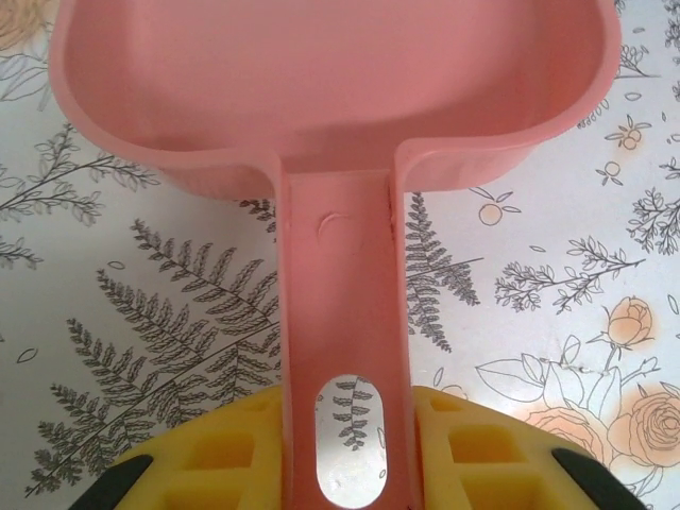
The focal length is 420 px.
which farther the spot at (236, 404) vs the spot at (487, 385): The spot at (487, 385).
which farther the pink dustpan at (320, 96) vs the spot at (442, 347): The spot at (442, 347).
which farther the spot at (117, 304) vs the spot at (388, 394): The spot at (117, 304).
